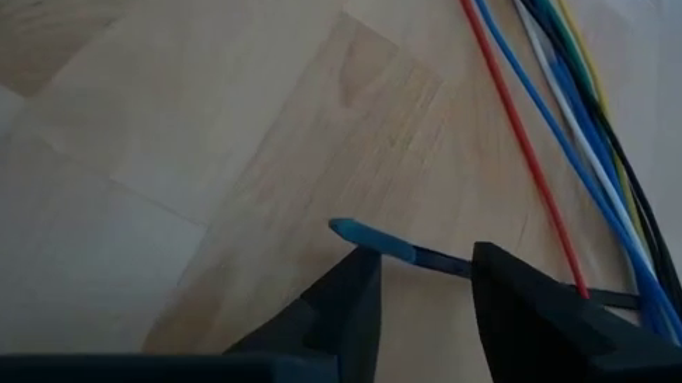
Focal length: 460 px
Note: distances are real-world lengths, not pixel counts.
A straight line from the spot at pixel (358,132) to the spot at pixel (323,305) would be 0.06 meters long.
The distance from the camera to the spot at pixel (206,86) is 0.11 meters.
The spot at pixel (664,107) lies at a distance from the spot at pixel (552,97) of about 0.07 meters.
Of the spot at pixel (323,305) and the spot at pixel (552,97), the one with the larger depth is the spot at pixel (552,97).
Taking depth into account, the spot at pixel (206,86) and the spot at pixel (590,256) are 0.12 meters apart.
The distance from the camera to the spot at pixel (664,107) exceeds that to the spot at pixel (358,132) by 0.06 meters.
